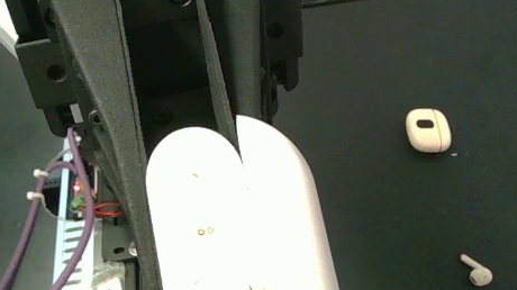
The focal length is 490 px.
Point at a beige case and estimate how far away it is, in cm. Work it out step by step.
Position in the image: (426, 121)
Endpoints: (407, 130), (450, 130)
Apparent span = 450 − 407 = 43 px
True span ≈ 4.6 cm
Depth = focal length × true span ÷ apparent span = 490 × 4.6 ÷ 43 = 52.4 cm
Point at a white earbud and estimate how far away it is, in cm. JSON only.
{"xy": [482, 275], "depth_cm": 44.4}
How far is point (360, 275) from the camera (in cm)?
46.0
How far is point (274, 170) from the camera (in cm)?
12.6
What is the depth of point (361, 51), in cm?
65.6
